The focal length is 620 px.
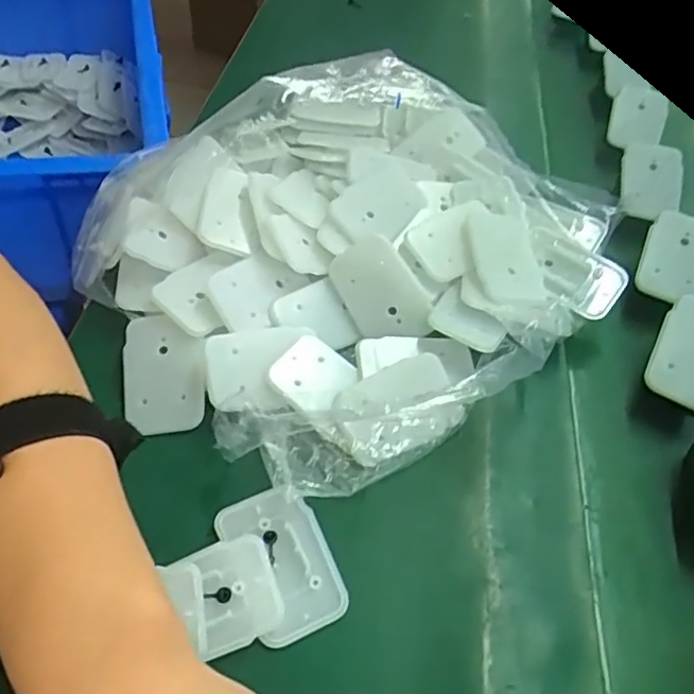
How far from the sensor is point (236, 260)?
1.191 ft

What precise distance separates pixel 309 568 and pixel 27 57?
650mm

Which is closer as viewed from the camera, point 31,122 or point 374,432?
point 374,432

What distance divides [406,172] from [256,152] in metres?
0.107

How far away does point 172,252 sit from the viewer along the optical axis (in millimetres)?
372

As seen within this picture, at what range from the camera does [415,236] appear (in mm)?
378

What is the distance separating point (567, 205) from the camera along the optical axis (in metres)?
0.408

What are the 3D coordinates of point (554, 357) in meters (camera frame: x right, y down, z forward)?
(0.124, 0.006, 0.369)

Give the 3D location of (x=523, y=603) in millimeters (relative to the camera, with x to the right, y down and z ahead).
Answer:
(78, 114, 274)

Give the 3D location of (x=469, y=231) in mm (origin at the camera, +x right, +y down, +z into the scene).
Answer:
(76, -72, 384)

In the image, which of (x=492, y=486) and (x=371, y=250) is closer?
(x=492, y=486)

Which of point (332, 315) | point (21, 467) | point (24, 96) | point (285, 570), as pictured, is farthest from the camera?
point (24, 96)

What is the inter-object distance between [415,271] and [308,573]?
187 millimetres

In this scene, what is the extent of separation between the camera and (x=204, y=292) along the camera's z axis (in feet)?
1.151

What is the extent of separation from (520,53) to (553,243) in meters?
0.327

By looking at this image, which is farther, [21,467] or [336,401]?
[336,401]

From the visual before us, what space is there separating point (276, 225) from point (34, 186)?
0.687ft

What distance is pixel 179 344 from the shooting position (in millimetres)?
343

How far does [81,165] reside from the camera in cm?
43.4

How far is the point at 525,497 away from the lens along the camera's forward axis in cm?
30.8

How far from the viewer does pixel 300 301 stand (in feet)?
1.191

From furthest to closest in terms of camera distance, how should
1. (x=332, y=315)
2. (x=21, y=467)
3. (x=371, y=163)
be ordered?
(x=371, y=163) > (x=332, y=315) > (x=21, y=467)

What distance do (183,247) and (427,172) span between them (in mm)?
173
